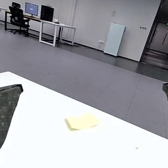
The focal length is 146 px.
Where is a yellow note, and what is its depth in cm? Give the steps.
Location: (82, 121)
Edge pixels: (66, 124), (98, 119)
Size in the image = √((98 - 66)² + (124 - 119)²) = 32 px
Real size ≈ 9.8 cm
Depth = focal length · real size / size in the image = 146 · 9.8 / 32 = 44.7 cm
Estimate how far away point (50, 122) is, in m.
0.385
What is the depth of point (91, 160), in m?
0.304
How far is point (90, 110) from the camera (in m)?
0.488
